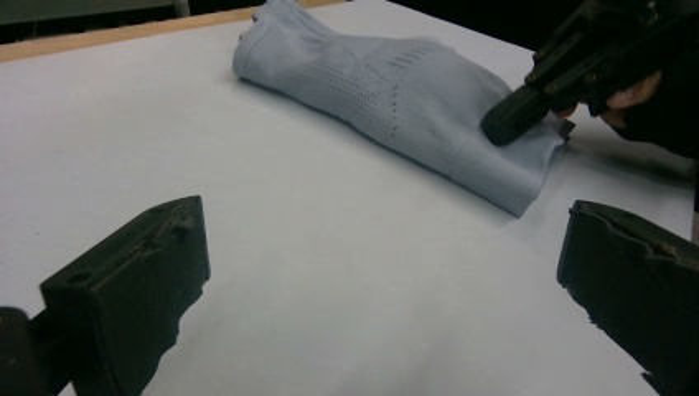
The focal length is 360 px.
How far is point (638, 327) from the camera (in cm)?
6.9
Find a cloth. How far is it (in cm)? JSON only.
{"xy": [388, 91], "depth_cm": 26.9}
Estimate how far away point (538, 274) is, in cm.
20.4
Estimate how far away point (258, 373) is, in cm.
14.8
